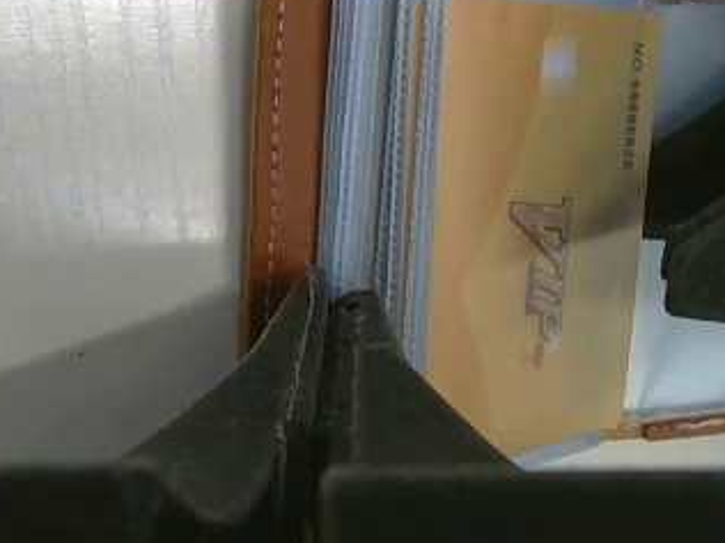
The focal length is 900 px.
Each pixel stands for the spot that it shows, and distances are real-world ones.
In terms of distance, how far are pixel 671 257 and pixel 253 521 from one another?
0.108 metres

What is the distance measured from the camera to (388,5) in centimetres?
14.4

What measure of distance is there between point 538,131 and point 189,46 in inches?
2.48

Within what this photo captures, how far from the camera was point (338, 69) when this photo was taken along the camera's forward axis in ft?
0.479

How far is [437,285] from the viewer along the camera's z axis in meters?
0.155

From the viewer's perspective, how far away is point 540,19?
0.154 meters

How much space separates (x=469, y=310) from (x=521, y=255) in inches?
0.58

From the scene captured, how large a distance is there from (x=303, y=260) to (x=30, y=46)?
5.4cm

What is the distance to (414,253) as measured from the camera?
0.499 ft

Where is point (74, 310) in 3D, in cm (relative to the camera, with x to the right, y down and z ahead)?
(-4.2, 0.6, 13.4)

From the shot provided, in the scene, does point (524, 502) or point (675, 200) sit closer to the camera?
point (524, 502)

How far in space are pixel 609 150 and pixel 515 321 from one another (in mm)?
38

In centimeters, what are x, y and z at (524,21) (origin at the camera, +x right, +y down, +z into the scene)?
(2.8, -4.3, 15.2)

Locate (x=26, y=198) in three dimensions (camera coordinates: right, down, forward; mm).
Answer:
(-48, -11, 128)

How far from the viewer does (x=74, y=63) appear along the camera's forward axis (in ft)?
0.422

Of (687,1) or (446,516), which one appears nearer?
(446,516)

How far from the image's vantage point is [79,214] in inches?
5.22

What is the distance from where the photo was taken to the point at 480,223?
0.157 metres

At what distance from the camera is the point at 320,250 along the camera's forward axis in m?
0.152

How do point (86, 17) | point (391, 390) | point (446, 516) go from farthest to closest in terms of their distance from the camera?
point (86, 17) → point (391, 390) → point (446, 516)

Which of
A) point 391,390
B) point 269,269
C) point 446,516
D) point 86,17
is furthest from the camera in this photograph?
point 269,269

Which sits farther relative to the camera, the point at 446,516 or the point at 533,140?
the point at 533,140

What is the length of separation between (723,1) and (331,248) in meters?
0.101
